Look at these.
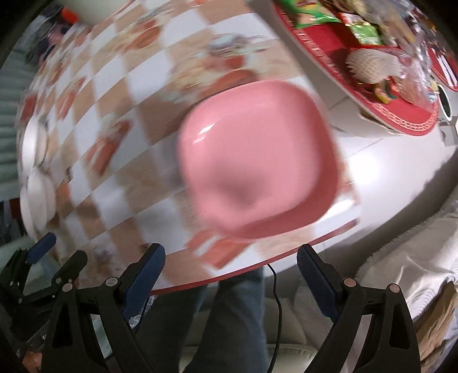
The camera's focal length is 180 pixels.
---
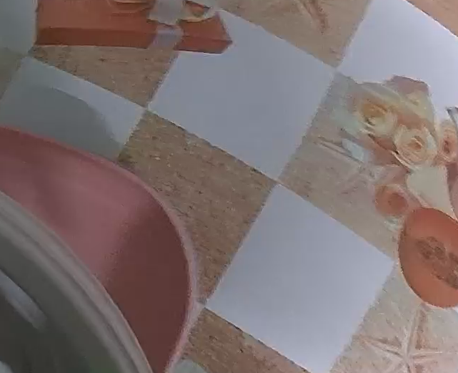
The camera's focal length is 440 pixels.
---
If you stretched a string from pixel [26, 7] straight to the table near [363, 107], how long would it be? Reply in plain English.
roughly 0.17 metres

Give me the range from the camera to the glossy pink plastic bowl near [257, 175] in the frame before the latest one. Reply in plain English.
Somewhere near 0.18 metres.

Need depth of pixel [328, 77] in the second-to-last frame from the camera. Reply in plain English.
It's 0.32 metres away.

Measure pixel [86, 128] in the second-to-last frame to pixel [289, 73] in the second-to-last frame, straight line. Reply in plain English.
Best guess: 0.29 metres.

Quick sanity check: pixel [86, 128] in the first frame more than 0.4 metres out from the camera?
no

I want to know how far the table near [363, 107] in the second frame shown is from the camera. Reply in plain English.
Approximately 0.20 metres.

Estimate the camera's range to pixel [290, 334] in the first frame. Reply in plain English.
I'd estimate 0.42 metres.

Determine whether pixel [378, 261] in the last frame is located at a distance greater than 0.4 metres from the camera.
no

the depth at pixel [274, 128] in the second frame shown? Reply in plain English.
Around 0.20 metres.

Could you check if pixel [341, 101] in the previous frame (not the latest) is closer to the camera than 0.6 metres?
yes

